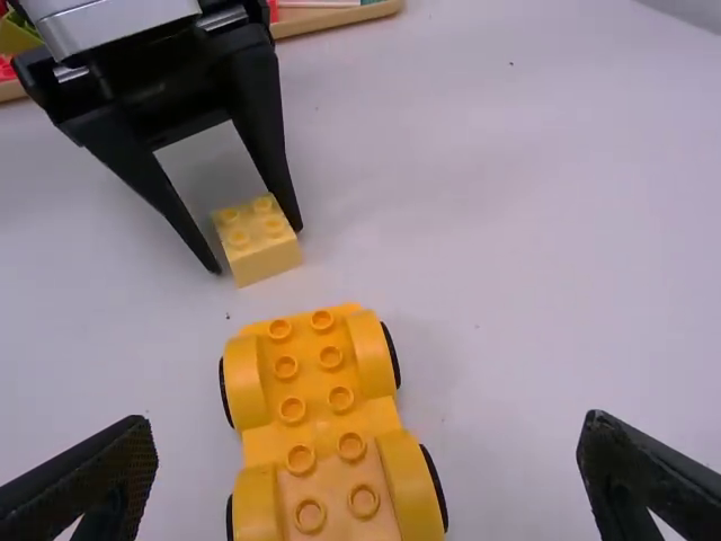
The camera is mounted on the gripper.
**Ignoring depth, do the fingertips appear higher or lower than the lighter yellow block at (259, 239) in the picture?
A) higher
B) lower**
B) lower

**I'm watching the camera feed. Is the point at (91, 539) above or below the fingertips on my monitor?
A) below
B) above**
A) below

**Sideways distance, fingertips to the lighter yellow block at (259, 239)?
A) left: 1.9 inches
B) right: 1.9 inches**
A) left: 1.9 inches

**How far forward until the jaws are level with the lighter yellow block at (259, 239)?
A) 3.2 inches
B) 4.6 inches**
B) 4.6 inches

